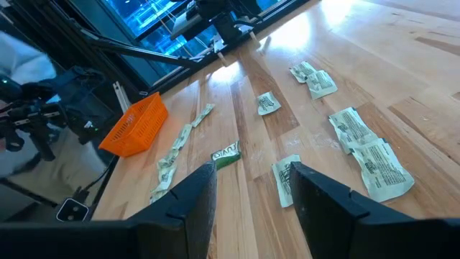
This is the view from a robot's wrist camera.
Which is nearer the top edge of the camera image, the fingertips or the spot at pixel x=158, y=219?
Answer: the fingertips
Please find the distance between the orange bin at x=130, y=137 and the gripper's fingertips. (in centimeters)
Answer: 42.3 centimeters
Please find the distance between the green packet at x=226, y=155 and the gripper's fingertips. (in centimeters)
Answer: 22.4 centimeters
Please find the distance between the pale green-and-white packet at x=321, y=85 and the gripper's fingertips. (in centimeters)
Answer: 26.7 centimeters
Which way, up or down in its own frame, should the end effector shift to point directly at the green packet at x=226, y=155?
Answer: down
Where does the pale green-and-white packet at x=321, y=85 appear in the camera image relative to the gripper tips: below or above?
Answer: above
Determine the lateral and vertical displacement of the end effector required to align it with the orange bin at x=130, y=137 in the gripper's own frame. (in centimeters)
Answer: 21.9 centimeters to the left; 12.4 centimeters down
